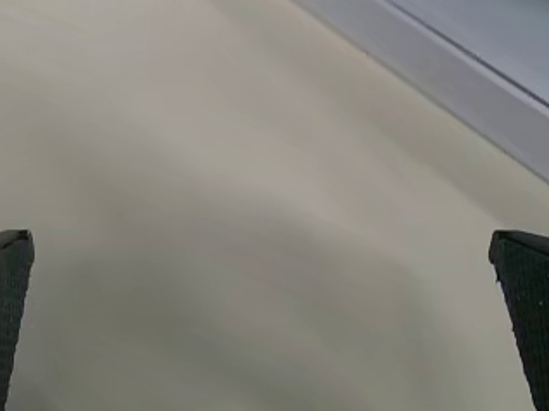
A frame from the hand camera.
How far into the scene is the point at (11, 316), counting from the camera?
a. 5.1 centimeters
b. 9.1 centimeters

b

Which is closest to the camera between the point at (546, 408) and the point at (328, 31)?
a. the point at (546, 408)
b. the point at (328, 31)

a

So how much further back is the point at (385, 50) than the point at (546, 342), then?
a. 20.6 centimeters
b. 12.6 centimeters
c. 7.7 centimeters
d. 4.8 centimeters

b

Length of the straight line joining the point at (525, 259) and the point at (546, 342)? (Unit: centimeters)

1.2 centimeters

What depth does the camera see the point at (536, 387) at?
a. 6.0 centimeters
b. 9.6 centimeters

b

